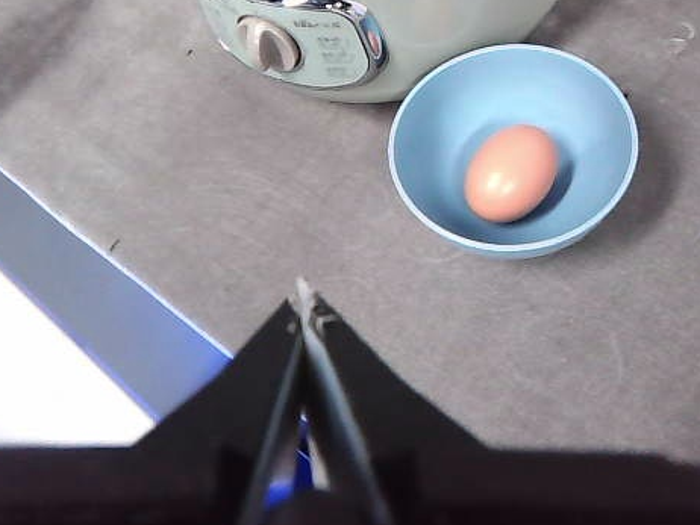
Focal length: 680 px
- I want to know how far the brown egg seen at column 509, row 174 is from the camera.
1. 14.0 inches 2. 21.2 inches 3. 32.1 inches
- 1. 14.0 inches
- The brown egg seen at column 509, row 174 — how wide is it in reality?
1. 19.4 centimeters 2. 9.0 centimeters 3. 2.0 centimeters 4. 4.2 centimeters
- 4. 4.2 centimeters
